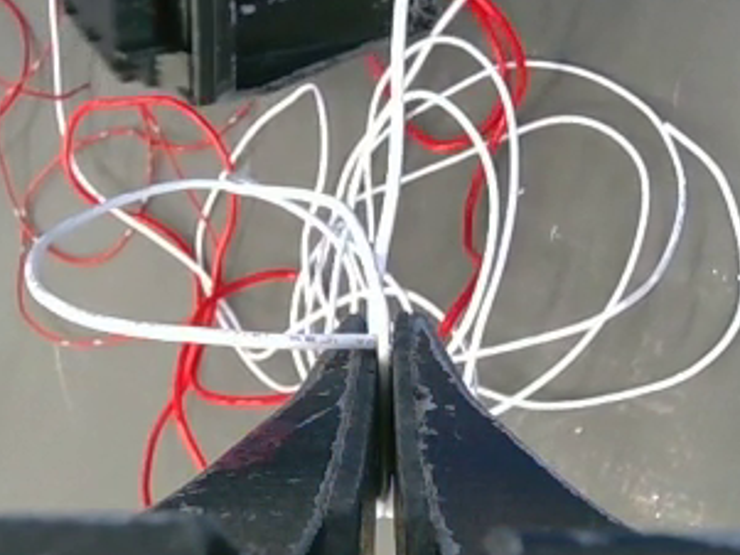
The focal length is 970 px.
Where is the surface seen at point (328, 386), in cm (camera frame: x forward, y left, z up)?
(11.3, 0.5, -1.2)

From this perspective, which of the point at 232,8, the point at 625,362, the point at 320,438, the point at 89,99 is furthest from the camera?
the point at 89,99

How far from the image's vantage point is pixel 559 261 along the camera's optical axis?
0.946ft

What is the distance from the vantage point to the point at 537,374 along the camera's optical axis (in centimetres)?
29.1

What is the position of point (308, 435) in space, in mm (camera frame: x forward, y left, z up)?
(97, 6, -16)

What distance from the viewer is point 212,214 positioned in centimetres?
34.7

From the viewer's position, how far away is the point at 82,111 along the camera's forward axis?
1.232 ft

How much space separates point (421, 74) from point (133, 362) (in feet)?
0.492

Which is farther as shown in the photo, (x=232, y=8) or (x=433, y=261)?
(x=433, y=261)

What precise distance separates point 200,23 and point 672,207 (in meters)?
0.143

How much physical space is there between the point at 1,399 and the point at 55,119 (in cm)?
11.3

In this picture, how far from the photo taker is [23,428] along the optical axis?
0.384 meters

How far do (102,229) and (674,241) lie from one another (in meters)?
0.213

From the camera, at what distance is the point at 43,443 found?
379 millimetres

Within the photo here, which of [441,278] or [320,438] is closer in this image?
[320,438]

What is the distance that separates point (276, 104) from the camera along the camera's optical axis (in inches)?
13.25

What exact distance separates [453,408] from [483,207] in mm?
200

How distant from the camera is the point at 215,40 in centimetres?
22.3

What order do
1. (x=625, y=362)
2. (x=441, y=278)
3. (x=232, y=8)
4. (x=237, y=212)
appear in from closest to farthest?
(x=232, y=8), (x=625, y=362), (x=441, y=278), (x=237, y=212)

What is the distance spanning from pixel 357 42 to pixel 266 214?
9.2 centimetres

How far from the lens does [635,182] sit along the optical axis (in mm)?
278

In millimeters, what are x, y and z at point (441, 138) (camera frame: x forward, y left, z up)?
(307, -23, 45)
